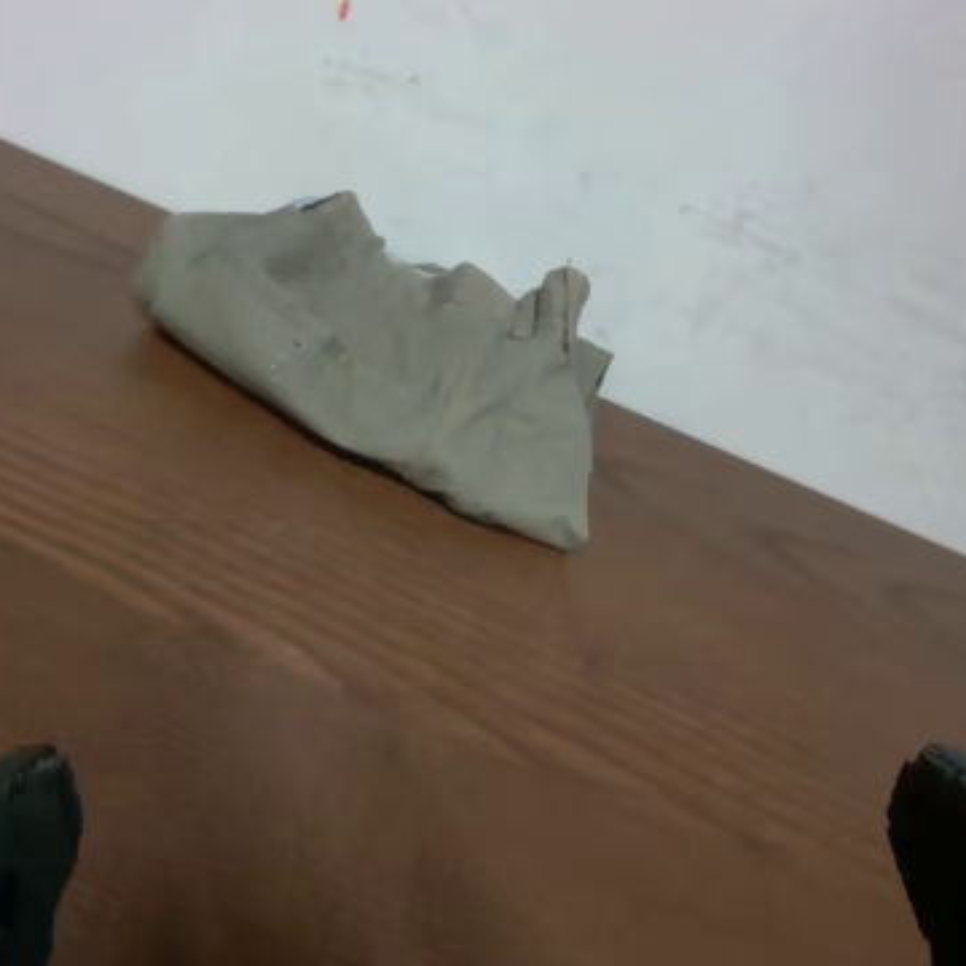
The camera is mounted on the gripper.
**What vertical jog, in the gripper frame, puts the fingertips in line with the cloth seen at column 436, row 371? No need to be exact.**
Go 8 cm down.

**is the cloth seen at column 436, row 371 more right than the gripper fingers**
no

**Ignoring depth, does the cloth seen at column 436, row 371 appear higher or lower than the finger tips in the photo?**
The cloth seen at column 436, row 371 is higher in the photo.

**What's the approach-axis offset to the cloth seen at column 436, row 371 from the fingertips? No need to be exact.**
Around 37 cm forward.

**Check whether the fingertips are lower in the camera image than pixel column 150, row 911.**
No.

